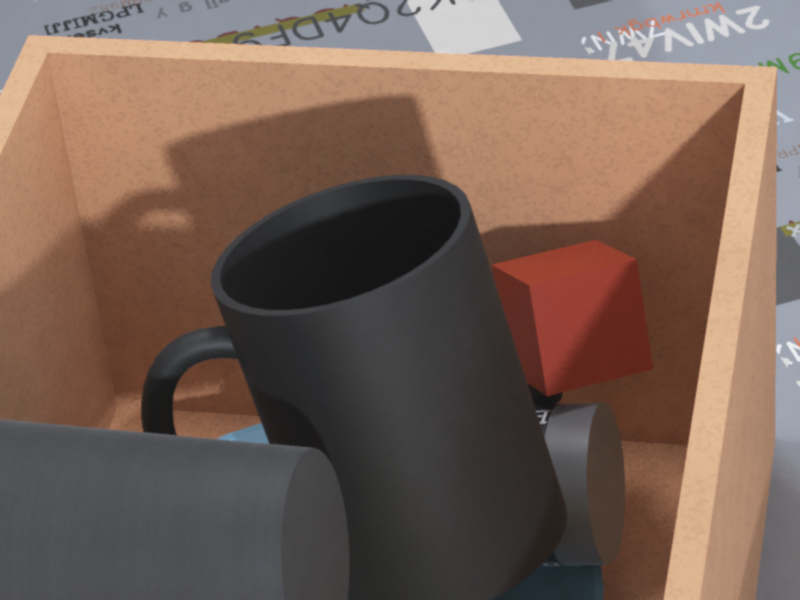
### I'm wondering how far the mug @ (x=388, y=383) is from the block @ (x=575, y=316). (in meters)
0.124 m

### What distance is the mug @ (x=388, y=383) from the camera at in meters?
0.846 m

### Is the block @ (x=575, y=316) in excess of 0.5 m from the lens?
yes

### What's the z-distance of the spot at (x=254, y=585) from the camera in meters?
0.796 m

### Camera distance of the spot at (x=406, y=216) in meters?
0.904 m

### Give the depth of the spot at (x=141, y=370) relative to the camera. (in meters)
1.089 m

